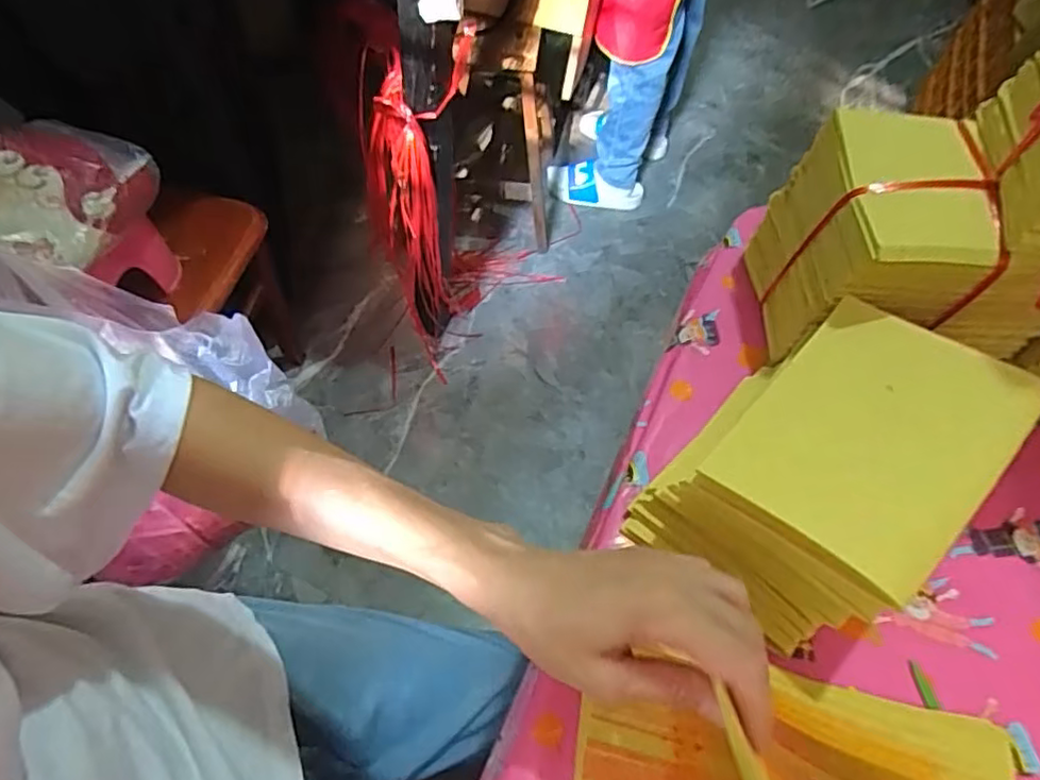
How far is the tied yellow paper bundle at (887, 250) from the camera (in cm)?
46.8
